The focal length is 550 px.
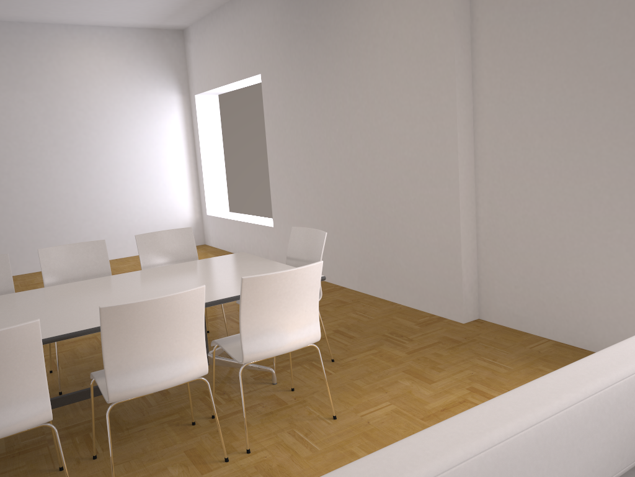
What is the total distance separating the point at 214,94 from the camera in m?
8.84

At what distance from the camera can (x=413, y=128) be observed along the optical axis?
4.69 meters

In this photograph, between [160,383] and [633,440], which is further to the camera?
[160,383]

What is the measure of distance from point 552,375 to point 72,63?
8222mm

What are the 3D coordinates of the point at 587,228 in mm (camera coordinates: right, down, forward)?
(1812, 13, 3688)

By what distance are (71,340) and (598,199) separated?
4.33 meters

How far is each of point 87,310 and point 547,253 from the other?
3089 mm

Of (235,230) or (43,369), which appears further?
(235,230)

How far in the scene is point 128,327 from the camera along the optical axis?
2408 mm

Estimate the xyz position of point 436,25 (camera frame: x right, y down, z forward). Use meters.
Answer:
(0.94, -1.58, 4.32)

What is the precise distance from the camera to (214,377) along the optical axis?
3.16m

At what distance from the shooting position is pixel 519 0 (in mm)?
3879

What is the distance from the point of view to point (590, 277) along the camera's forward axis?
3716mm

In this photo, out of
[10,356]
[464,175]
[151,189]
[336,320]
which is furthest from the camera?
[151,189]

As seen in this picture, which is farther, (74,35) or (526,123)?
(74,35)

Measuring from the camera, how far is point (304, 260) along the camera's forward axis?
405cm

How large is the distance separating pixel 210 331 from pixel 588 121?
3348 mm

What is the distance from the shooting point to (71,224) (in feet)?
26.9

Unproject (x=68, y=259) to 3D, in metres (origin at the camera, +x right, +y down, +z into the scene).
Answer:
(-1.87, 0.24, 4.13)

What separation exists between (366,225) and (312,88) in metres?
1.64

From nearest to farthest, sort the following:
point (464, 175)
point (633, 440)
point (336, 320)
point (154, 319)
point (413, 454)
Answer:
point (413, 454) < point (633, 440) < point (154, 319) < point (464, 175) < point (336, 320)

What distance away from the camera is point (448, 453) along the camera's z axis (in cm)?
119

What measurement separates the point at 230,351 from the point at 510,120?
104 inches
